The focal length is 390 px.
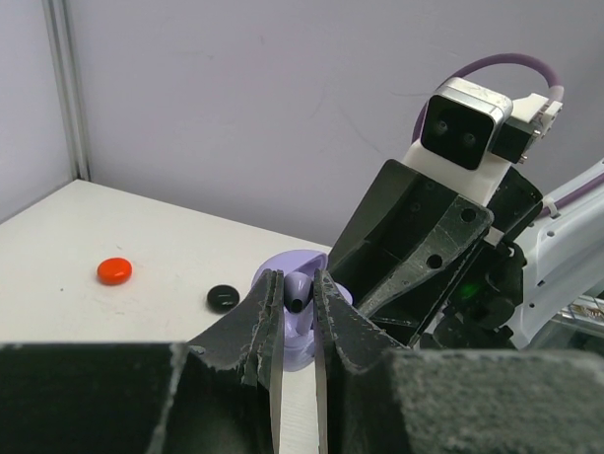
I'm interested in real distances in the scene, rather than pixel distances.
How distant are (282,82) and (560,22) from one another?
414 millimetres

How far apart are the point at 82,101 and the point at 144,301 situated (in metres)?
0.456

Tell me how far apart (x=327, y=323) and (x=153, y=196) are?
32.23 inches

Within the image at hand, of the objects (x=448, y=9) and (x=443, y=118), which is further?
(x=448, y=9)

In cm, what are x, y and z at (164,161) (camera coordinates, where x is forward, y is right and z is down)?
(78.6, -28.1, -13.4)

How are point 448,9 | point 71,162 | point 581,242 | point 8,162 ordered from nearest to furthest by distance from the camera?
1. point 581,242
2. point 448,9
3. point 8,162
4. point 71,162

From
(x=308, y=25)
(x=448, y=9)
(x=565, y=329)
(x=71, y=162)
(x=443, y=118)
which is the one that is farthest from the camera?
(x=71, y=162)

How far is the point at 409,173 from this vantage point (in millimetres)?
231

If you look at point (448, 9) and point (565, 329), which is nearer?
point (448, 9)

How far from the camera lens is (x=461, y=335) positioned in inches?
16.60

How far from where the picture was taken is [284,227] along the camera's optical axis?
803 millimetres

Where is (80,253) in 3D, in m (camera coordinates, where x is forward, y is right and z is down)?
(0.618, -0.359, 0.042)

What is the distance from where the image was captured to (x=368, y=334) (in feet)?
0.280

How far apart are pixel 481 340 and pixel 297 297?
1.134 feet

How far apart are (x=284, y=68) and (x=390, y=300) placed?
55.1 centimetres

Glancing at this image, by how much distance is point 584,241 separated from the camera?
0.358m

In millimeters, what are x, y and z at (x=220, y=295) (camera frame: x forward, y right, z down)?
(571, -121, 102)

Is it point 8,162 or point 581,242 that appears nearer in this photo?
point 581,242

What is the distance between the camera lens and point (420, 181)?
0.235 m

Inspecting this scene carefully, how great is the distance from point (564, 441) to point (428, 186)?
0.707 ft

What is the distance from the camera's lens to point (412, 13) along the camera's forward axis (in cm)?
57.1

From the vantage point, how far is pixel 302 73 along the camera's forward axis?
646 mm

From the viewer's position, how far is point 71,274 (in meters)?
0.574
